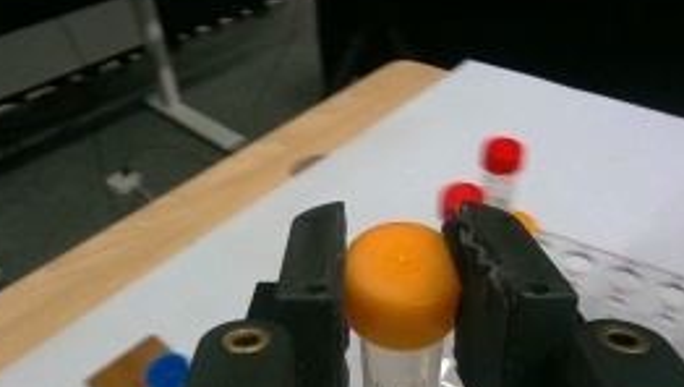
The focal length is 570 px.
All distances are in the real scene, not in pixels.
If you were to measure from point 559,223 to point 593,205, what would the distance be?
38 mm

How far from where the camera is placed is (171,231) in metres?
0.483

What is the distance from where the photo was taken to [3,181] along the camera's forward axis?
167.5 cm

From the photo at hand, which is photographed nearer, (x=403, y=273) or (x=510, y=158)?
(x=403, y=273)

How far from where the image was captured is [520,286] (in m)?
0.070

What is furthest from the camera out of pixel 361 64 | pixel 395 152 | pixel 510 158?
pixel 361 64

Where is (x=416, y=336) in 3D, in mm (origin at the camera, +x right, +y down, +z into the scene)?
(11, 22, 85)

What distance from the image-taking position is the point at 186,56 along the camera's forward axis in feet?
7.751

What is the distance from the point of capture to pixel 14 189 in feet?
5.374

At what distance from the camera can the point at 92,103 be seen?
6.693ft

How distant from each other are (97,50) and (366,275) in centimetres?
183.0

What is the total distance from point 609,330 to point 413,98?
1.949 ft

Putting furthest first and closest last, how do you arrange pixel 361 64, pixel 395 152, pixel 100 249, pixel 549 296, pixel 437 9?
1. pixel 361 64
2. pixel 437 9
3. pixel 395 152
4. pixel 100 249
5. pixel 549 296

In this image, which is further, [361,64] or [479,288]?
[361,64]

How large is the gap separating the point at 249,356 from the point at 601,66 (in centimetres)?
118.4

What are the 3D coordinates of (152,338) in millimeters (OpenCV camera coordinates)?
(-119, 92, 353)

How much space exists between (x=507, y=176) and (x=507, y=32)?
3.565ft

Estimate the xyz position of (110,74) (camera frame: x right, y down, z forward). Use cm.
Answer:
(-89.5, -45.8, 223.9)

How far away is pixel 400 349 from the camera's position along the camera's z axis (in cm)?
8.7

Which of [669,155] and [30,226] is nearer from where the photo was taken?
[669,155]

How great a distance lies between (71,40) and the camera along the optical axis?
163.7 centimetres

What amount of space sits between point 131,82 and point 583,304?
7.055 feet

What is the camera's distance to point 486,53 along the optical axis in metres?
1.359
